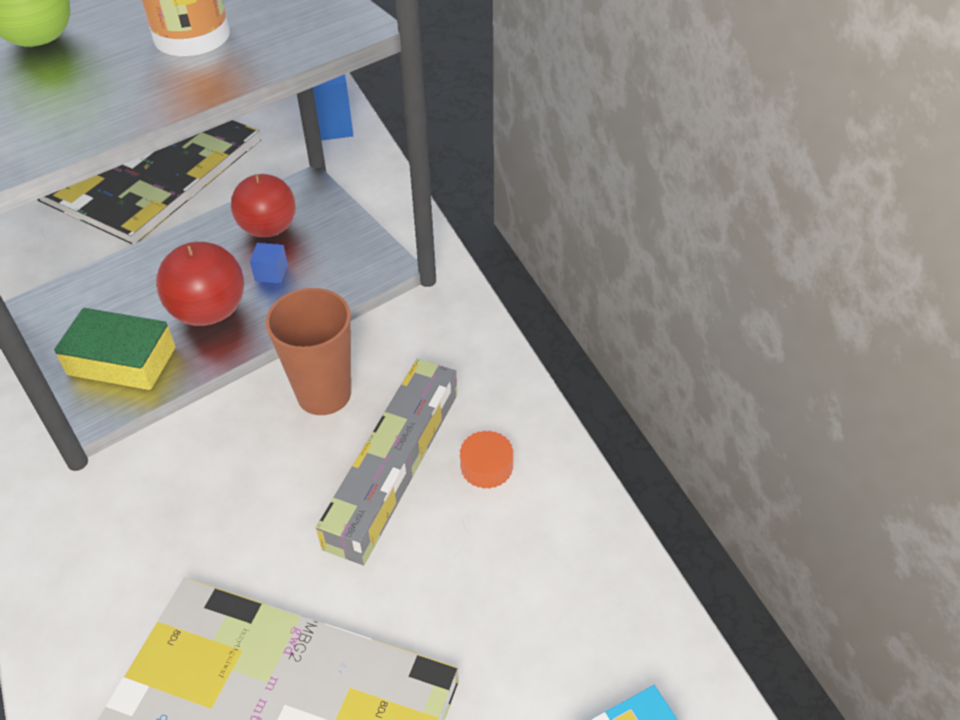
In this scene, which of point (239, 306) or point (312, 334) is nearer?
point (312, 334)

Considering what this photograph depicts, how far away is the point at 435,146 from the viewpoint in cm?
221.6

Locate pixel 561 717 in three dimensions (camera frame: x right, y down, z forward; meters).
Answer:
(0.061, 0.268, 0.742)

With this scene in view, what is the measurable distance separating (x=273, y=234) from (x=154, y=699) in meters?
0.505

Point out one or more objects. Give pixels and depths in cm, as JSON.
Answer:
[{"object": "sponge", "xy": [115, 348], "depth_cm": 92.0}, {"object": "box", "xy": [387, 463], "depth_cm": 84.9}]

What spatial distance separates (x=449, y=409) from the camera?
36.75 inches

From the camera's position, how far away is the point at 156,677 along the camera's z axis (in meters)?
0.738

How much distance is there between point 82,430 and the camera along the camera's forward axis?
0.905m

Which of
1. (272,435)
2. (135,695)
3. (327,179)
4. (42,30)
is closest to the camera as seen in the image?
(135,695)

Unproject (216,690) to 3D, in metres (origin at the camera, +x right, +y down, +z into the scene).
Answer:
(-0.195, 0.244, 0.731)

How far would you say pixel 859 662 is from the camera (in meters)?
1.276

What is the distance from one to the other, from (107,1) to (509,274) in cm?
115.3

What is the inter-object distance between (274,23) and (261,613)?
0.487 m

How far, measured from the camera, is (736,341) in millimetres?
1298

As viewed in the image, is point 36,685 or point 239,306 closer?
point 36,685

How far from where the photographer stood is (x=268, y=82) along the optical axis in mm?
781

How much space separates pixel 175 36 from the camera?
2.606ft

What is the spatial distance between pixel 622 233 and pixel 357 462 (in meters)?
0.782
